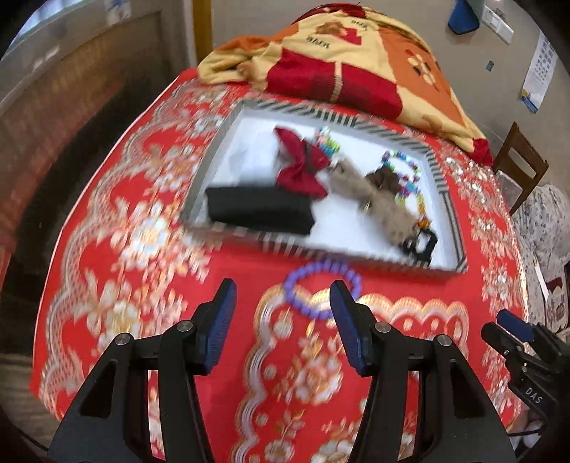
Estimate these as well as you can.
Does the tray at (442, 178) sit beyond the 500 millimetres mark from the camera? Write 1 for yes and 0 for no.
0
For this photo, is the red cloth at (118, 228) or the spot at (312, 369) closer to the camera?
the spot at (312, 369)
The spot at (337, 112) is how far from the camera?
about 36.0 centimetres
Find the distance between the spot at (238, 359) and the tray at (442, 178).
about 36.1 centimetres
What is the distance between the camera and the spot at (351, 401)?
about 15.9 centimetres
